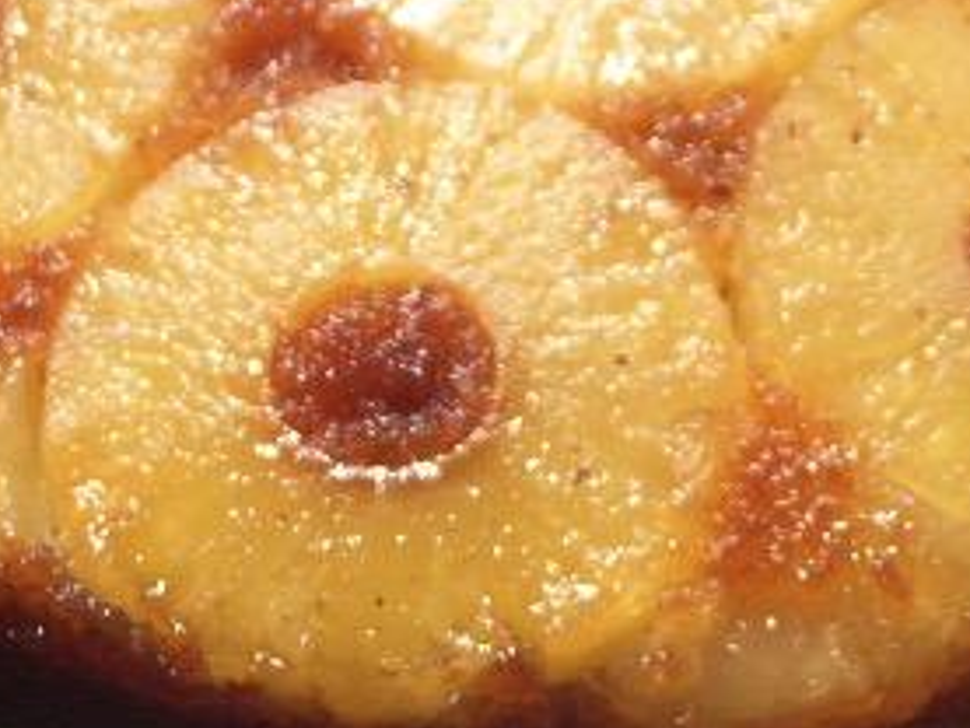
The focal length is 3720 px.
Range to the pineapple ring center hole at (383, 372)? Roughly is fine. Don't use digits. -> Forty-three centimetres.
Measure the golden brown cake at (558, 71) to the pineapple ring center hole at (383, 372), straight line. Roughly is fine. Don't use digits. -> Five centimetres.
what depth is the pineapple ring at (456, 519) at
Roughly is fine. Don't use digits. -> Forty-two centimetres.
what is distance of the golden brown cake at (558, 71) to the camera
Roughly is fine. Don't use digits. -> Forty-six centimetres.
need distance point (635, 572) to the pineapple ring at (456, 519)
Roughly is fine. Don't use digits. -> Two centimetres.
